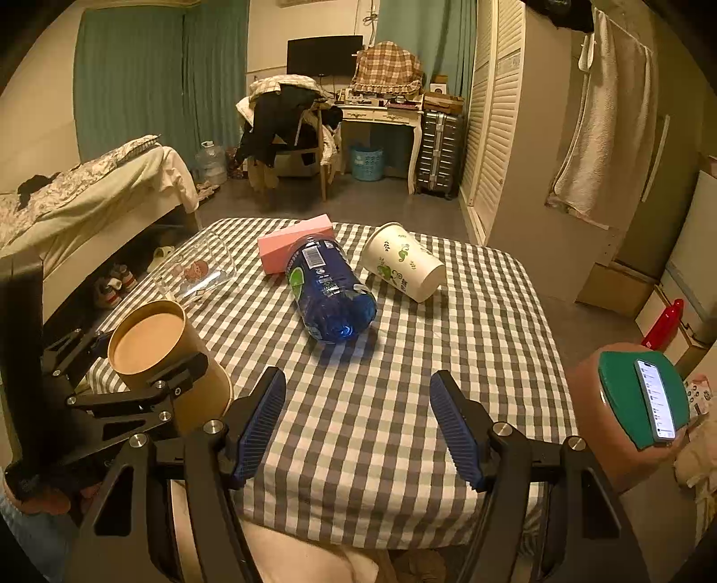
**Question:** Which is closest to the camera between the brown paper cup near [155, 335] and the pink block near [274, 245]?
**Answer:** The brown paper cup.

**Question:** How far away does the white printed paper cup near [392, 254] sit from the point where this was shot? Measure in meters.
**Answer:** 0.296 m.

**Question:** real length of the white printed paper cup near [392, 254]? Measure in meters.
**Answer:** 0.093 m.

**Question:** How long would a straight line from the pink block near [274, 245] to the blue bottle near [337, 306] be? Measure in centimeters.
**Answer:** 13.7 cm.

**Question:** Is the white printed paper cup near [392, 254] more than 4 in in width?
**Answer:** No.

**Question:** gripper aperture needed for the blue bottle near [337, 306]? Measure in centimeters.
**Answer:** 5.9 cm.

